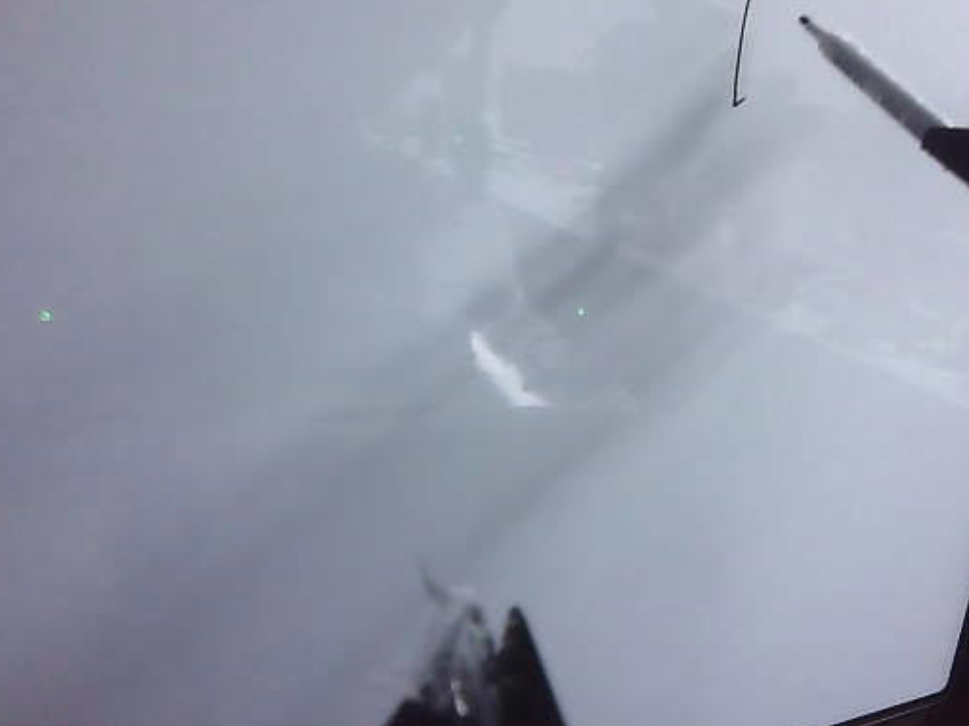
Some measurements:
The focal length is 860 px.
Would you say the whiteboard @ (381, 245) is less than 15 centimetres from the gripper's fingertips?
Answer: Nope
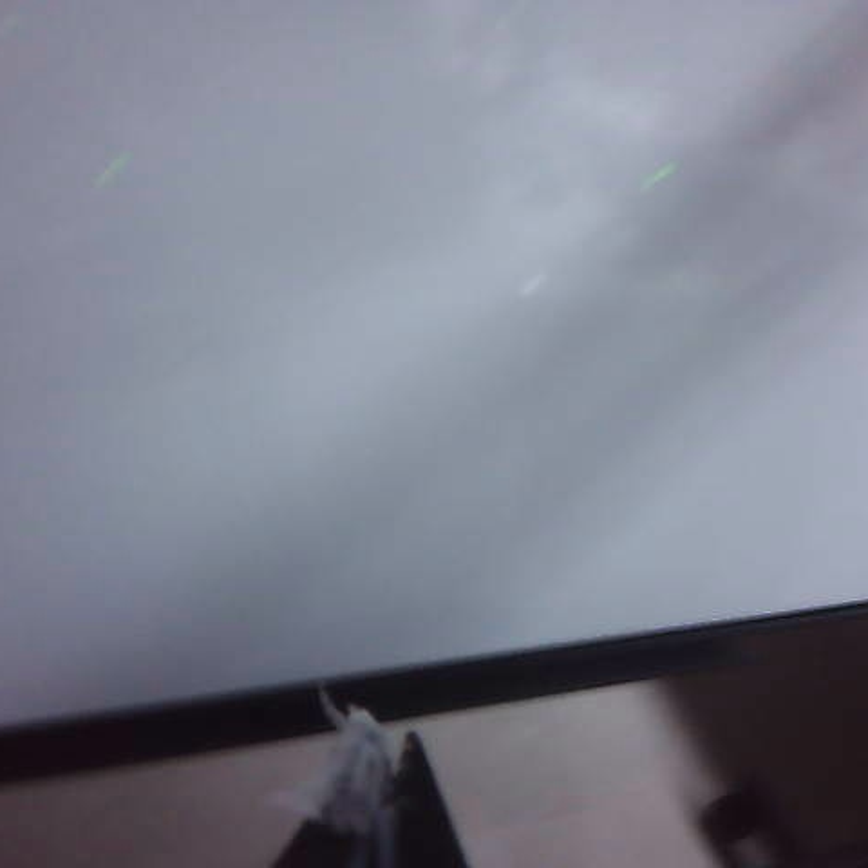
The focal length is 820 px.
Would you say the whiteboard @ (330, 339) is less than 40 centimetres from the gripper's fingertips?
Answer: Yep
